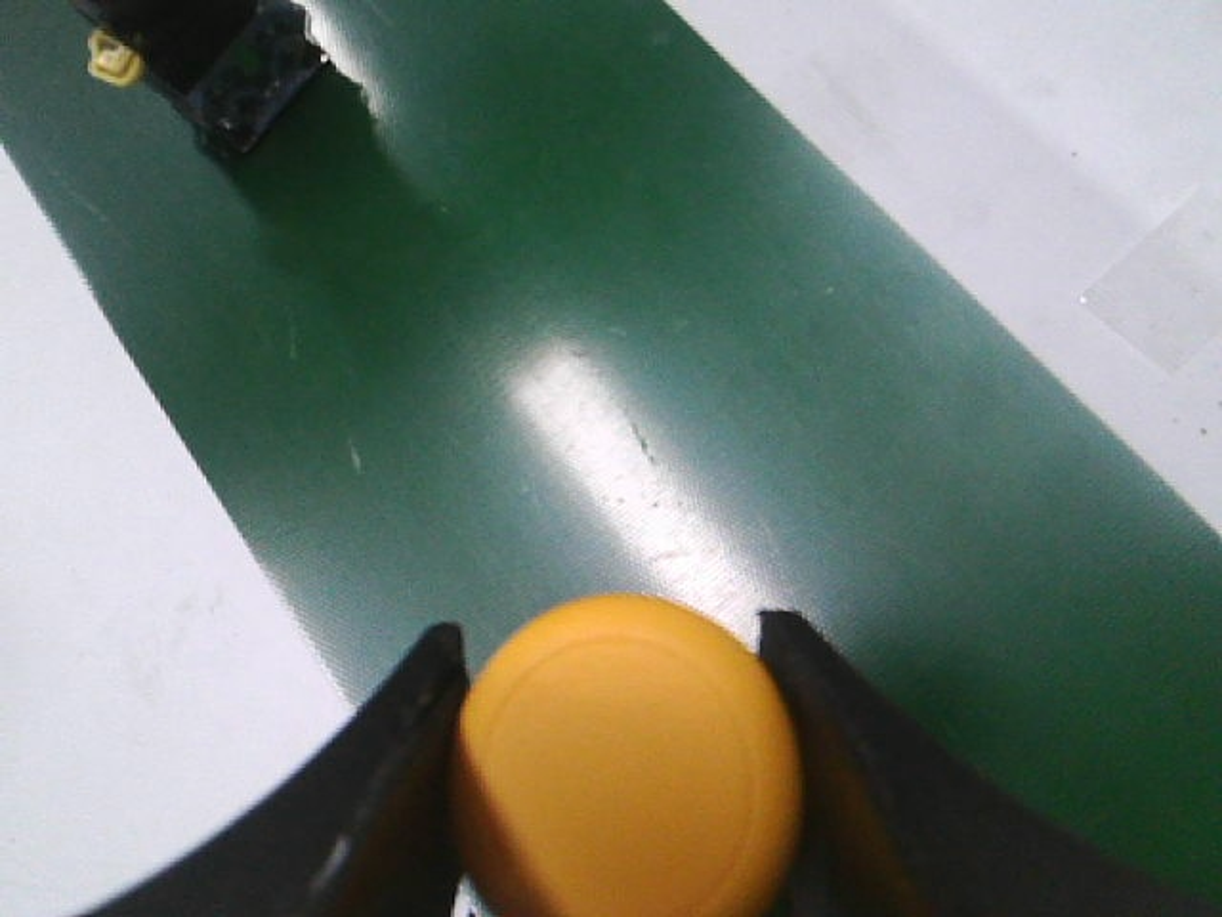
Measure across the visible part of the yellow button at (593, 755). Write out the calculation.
Real size ≈ 3.5 cm
Endpoints: (455, 755), (797, 755)
Size in pixels = 797 − 455 = 342 px
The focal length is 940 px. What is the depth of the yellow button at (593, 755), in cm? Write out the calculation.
Distance = focal length × real size ÷ size in pixels = 940 × 3.5 ÷ 342 = 9.6 cm
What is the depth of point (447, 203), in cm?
21.7
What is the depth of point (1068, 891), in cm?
6.2
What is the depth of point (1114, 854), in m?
0.157
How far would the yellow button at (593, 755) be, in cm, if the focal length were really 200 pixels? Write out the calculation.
Distance = focal length × real size ÷ size in pixels = 200 × 3.5 ÷ 342 = 2.0 cm
